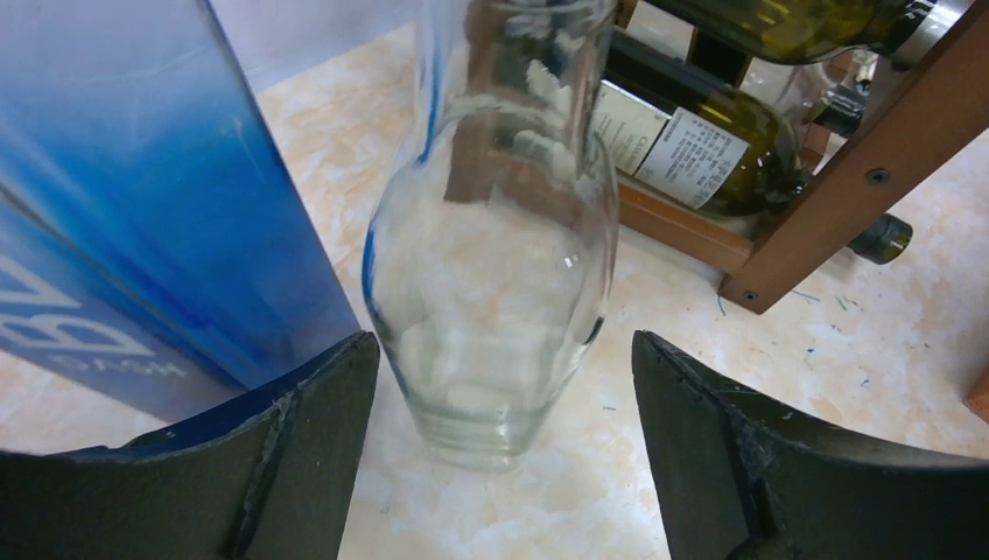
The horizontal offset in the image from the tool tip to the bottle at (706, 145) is 4.6 inches right.
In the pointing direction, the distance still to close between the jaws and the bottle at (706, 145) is 6.4 inches.
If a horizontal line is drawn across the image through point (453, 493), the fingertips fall above it.
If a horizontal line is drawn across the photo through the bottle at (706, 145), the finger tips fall below it.
